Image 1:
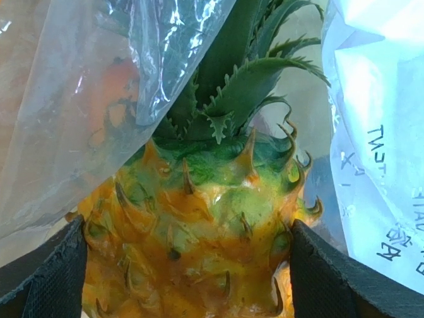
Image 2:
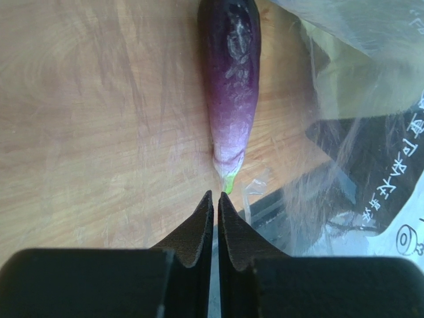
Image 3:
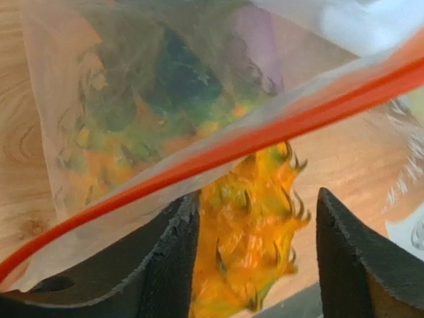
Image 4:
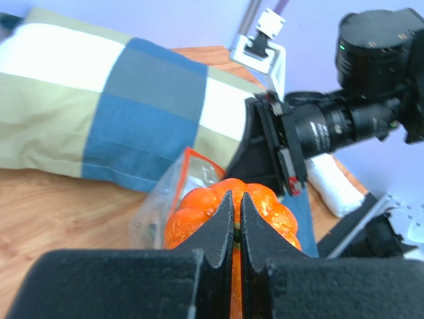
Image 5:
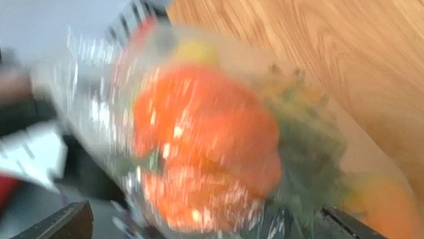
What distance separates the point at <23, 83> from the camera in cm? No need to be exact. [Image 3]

I'd estimate 28 cm.

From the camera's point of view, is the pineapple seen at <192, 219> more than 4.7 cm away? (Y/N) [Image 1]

Y

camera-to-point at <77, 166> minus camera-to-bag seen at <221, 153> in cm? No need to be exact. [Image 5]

Roughly 26 cm.

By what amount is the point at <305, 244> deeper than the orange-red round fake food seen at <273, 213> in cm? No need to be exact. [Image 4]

38 cm more distance.

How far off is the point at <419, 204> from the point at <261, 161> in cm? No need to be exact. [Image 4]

Straight line: 37 cm.

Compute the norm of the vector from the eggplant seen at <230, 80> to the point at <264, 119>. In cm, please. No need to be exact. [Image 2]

Somewhere around 10 cm.

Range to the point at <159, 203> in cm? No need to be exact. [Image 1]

Looks like 12 cm.

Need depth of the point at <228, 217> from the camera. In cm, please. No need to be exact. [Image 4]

11 cm.

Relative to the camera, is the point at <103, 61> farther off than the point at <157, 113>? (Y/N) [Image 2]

N

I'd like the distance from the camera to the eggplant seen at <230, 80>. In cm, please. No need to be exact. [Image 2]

About 22 cm.

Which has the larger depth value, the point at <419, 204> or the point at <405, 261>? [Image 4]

The point at <419, 204>, it's more distant.

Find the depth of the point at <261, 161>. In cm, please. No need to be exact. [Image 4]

The camera is 29 cm from the point at <261, 161>.

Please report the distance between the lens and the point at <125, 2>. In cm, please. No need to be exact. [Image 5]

I'd estimate 72 cm.

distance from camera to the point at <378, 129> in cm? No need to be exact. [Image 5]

Looks like 40 cm.

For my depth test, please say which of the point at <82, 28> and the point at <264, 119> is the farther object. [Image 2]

The point at <264, 119>.

